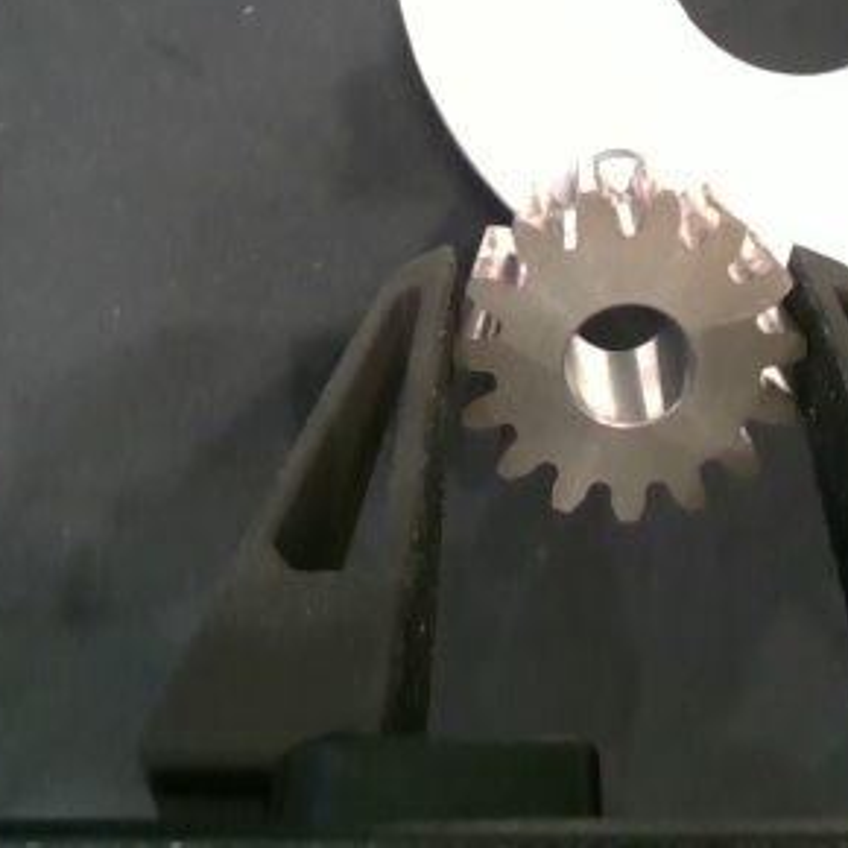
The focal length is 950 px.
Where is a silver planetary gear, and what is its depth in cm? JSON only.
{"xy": [671, 273], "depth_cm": 10.7}
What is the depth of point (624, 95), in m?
0.162
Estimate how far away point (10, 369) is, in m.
0.185
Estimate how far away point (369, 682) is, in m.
0.067
